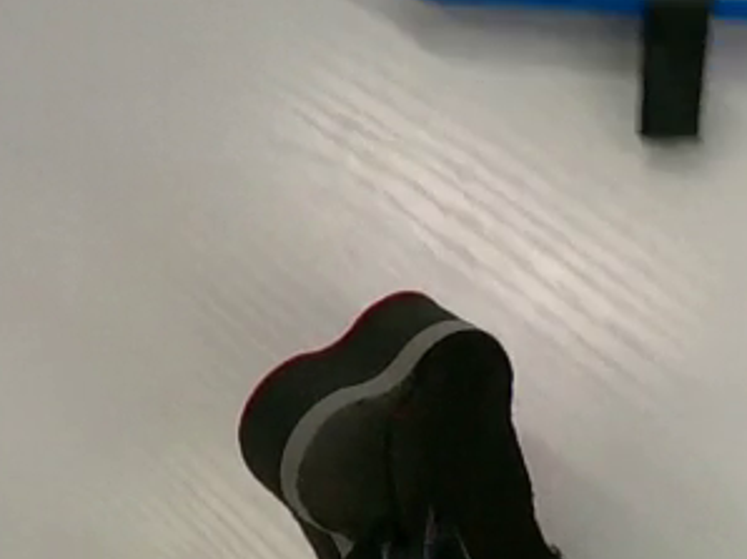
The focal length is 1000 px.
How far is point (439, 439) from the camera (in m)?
0.14
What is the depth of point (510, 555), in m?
0.16
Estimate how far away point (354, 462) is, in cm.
14.2
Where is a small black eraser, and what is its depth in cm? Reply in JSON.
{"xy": [675, 18], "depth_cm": 20.2}
